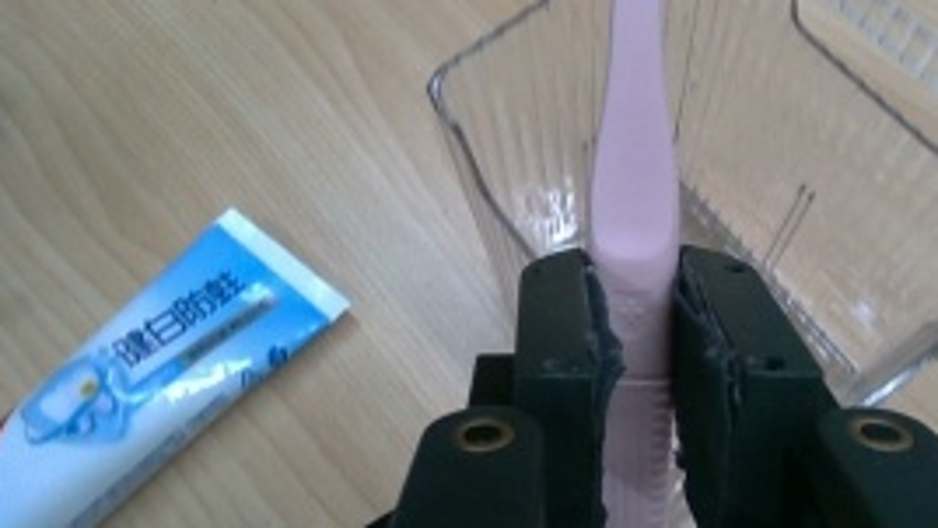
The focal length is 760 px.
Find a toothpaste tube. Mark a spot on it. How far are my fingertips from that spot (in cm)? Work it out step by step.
Where the fingertips would meet: at (625, 312), depth ≈ 11.2 cm
Toothpaste tube: at (236, 309), depth ≈ 24.5 cm
Forward = object depth − fingertip depth = 24.5 − 11.2 = 13.3 cm
Right of the fingertips ≈ -11.5 cm
Down from the fingertips ≈ 0.7 cm
Total distance = √(forward² + right² + down²) = √(13.3² + (-11.5)² + 0.7²) = 17.6 cm
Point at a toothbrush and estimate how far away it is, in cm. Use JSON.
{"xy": [635, 180], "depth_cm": 9.4}
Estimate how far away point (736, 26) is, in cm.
20.0
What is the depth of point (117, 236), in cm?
27.5
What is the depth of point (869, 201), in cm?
20.0
